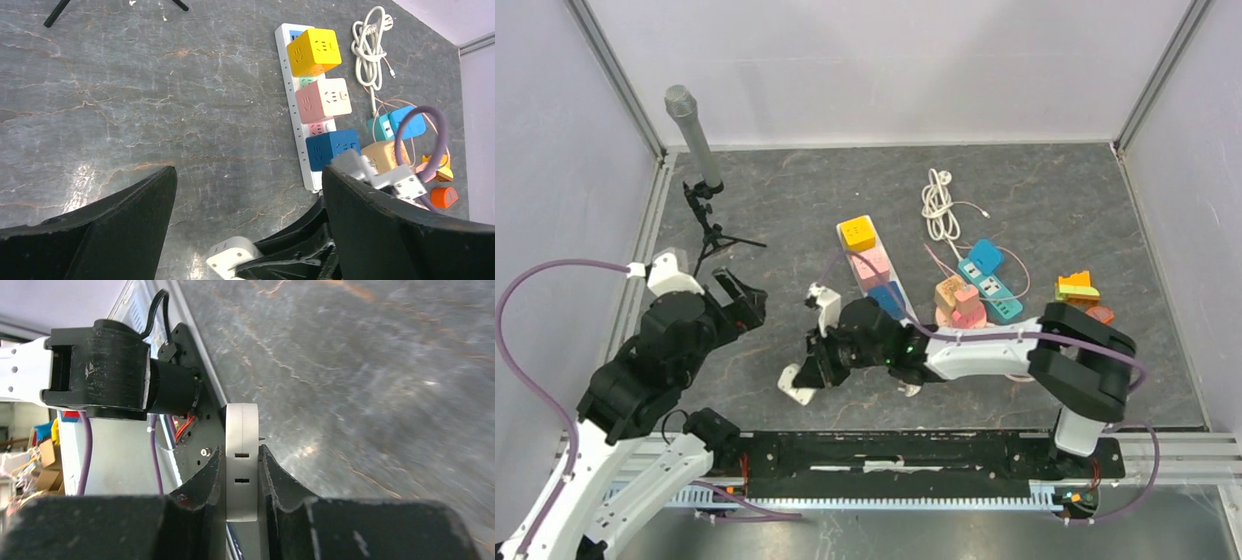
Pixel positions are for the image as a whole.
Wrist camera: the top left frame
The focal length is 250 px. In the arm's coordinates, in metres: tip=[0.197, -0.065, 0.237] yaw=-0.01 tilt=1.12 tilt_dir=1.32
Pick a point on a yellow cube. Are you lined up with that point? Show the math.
Yellow cube: at (314, 52)
Where the gripper would land if lowered vertically: (176, 181)
Offset right in the picture ≈ 0.181 m
Offset up in the picture ≈ 0.194 m
Picture right, in the arm's axes = (cos(yaw), sin(yaw)) = (cos(-0.01), sin(-0.01)) = (1.000, -0.010)
Picture up, in the arm's axes = (-sin(yaw), cos(yaw)) = (0.010, 1.000)
Move = offset right × picture right + offset up × picture up = 0.181 × (1.000, -0.010) + 0.194 × (0.010, 1.000) = (0.183, 0.192) m
Goal = tip + move = (0.197, -0.065) + (0.183, 0.192) = (0.380, 0.127) m
Distance to move = √(0.183² + 0.192²) = 0.265 m
Lined up (within 0.02 m)? 0.265 ≥ 0.02, so no
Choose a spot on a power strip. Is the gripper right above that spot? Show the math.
Power strip: at (290, 96)
Where the gripper would land if lowered vertically: (176, 181)
Offset right in the picture ≈ 0.187 m
Offset up in the picture ≈ 0.149 m
Picture right, in the arm's axes = (cos(yaw), sin(yaw)) = (cos(-0.01), sin(-0.01)) = (1.000, -0.010)
Picture up, in the arm's axes = (-sin(yaw), cos(yaw)) = (0.010, 1.000)
Move = offset right × picture right + offset up × picture up = 0.187 × (1.000, -0.010) + 0.149 × (0.010, 1.000) = (0.188, 0.147) m
Goal = tip + move = (0.197, -0.065) + (0.188, 0.147) = (0.385, 0.082) m
Distance to move = √(0.188² + 0.147²) = 0.239 m
Lined up (within 0.02 m)? 0.239 ≥ 0.02, so no
